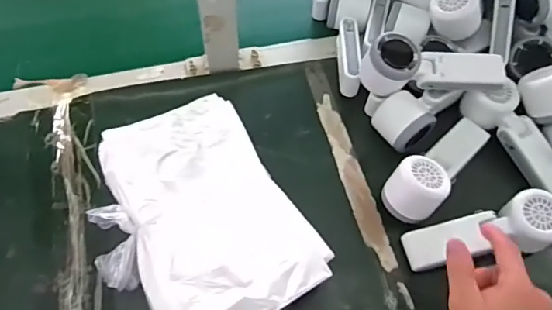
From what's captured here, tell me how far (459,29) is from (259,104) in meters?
0.268

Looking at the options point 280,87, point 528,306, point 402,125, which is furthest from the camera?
point 280,87

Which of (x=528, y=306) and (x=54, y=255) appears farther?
(x=54, y=255)

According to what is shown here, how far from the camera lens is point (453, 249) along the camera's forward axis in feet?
1.402

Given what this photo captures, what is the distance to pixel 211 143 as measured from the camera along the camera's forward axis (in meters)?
0.500

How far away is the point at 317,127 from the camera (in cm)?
57.9

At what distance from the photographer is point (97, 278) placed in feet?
1.561

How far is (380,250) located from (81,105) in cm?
39.2

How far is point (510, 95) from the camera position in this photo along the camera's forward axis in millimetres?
562

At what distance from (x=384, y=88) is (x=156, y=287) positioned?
0.335 metres

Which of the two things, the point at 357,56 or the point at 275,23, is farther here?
the point at 275,23

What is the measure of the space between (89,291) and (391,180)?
13.08 inches

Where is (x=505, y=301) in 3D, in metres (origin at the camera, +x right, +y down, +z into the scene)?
(0.188, 0.120, 0.383)

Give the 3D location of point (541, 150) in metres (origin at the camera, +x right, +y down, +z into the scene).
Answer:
(0.314, -0.005, 0.548)

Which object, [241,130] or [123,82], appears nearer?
[241,130]

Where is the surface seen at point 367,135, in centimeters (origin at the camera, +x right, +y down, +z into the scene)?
(11.5, -2.5, 58.5)

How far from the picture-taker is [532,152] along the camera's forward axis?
0.545 metres

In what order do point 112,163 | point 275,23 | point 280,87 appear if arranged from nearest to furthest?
point 112,163, point 280,87, point 275,23

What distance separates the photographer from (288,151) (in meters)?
0.555

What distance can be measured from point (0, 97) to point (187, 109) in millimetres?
260

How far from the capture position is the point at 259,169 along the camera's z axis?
501mm

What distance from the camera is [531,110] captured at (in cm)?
56.0

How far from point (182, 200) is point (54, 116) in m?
0.230
